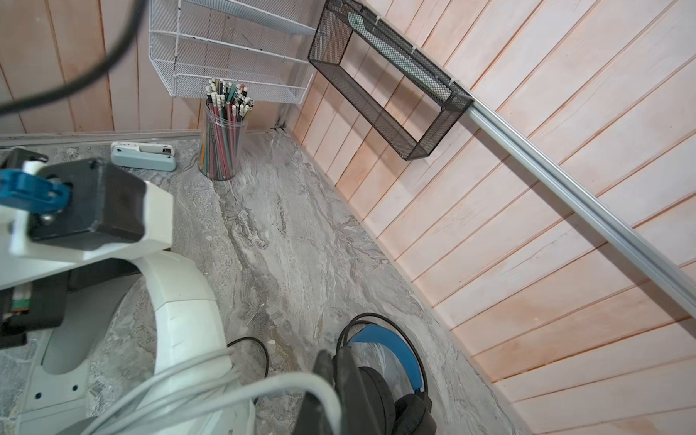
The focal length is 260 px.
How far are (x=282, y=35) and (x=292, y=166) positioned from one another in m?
0.310

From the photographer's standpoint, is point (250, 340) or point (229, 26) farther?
point (229, 26)

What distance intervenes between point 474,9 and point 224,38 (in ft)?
1.711

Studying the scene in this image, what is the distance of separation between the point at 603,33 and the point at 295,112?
2.341 feet

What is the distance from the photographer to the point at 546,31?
1.489 feet

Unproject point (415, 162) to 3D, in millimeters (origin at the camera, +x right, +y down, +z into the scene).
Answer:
(162, -127, 645)

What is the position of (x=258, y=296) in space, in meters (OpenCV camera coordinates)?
(-0.164, 0.134, 0.462)

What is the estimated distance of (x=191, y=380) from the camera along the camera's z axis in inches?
5.58

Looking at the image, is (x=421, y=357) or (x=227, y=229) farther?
(x=421, y=357)

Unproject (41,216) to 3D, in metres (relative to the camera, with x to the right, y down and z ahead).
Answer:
(-0.123, 0.000, 0.096)

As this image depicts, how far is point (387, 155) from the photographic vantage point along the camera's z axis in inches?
26.95

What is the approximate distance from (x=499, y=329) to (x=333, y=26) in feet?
2.419

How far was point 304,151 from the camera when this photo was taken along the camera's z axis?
2.650 ft

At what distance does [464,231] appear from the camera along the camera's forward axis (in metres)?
0.612

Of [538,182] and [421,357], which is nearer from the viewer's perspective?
[538,182]

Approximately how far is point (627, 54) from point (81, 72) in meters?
0.926

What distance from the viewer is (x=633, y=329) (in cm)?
47.9

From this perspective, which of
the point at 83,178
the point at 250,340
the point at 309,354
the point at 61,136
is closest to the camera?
the point at 83,178

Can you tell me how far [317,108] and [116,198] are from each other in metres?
0.748

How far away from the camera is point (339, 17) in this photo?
51.2 centimetres

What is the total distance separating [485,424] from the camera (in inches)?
21.40

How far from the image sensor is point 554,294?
53.5cm

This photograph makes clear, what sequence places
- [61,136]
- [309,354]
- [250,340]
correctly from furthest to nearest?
[61,136], [309,354], [250,340]
